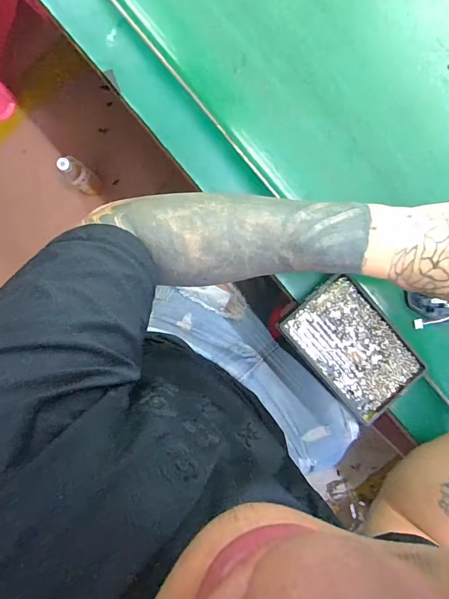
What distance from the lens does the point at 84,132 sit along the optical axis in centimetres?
116.9

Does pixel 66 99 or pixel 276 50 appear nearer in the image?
pixel 276 50

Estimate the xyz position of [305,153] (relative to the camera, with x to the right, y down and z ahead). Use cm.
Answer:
(8.4, -15.1, 38.4)

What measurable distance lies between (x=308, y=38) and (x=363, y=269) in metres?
0.26

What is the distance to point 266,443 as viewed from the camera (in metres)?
0.39

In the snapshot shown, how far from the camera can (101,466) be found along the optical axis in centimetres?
16.1

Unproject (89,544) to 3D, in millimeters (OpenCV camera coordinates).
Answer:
(-51, 93, 142)

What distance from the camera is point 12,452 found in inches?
5.50

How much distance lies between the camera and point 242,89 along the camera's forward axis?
0.38 metres

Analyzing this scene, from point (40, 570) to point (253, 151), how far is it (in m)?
0.37

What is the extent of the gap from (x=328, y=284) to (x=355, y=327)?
0.05m

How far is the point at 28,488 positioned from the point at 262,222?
0.22 meters

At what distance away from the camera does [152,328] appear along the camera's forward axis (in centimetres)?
51.6

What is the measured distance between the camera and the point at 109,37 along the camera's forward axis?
36.6 centimetres

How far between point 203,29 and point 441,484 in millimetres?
504

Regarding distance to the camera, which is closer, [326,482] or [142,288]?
[142,288]

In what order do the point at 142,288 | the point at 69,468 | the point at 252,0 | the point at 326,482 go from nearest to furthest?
1. the point at 69,468
2. the point at 142,288
3. the point at 252,0
4. the point at 326,482

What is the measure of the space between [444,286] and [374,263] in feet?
0.19

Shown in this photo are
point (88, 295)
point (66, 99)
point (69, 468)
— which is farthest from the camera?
point (66, 99)

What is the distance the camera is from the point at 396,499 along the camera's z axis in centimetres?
39.3

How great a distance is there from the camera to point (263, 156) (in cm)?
38.9

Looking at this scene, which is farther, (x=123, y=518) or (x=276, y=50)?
(x=276, y=50)

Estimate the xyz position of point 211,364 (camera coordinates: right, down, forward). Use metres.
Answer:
(-0.017, 0.085, 0.487)
